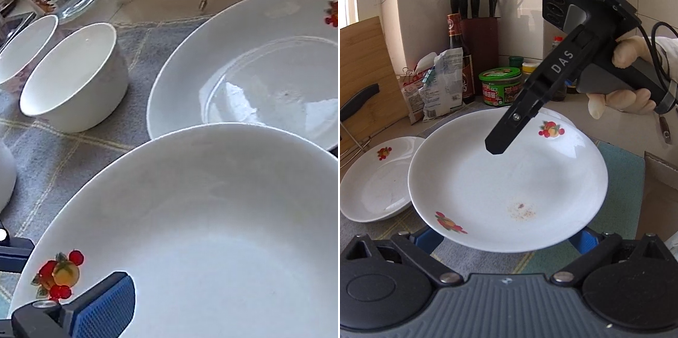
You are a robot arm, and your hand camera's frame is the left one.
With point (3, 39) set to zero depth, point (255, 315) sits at -570 millimetres.
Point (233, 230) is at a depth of 167 millimetres.
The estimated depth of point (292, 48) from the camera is 317 millimetres.
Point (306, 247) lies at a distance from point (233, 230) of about 33 millimetres.
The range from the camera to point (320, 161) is 137 millimetres.
